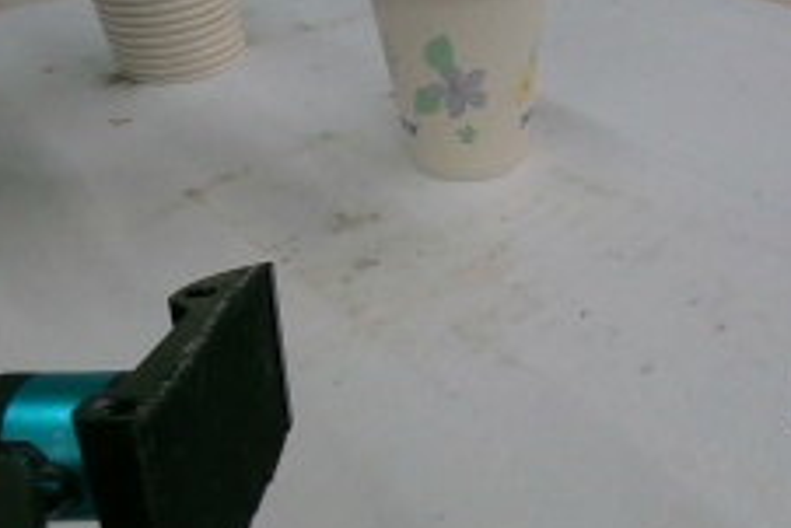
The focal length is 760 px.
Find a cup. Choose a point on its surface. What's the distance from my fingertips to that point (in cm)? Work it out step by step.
Where the fingertips would meet: pixel (546, 396), depth ≈ 11.2 cm
Cup: pixel (432, 5), depth ≈ 26.7 cm
Forward = object depth − fingertip depth = 26.7 − 11.2 = 15.5 cm
Right of the fingertips ≈ -2.8 cm
Down from the fingertips ≈ -12.9 cm
Distance = √(forward² + right² + down²) = √(15.5² + (-2.8)² + (-12.9)²) = 20.4 cm
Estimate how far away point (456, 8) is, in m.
0.267
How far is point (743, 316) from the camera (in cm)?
25.1
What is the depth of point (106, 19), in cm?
39.6
